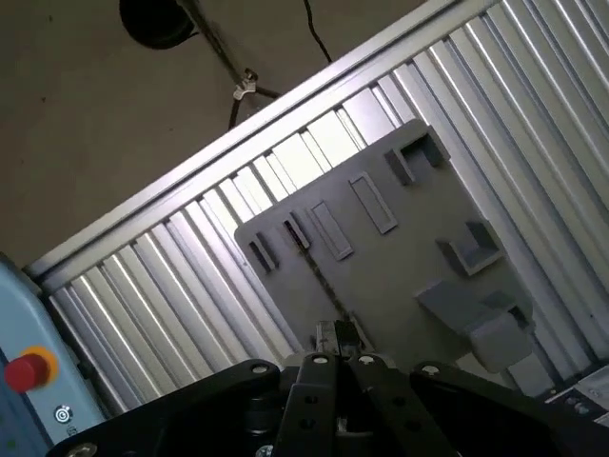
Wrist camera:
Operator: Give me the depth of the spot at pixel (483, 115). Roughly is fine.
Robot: 35 centimeters.
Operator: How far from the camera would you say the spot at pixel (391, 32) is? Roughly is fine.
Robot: 35 centimeters.
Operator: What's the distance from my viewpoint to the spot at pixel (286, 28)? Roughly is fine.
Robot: 112 centimeters.
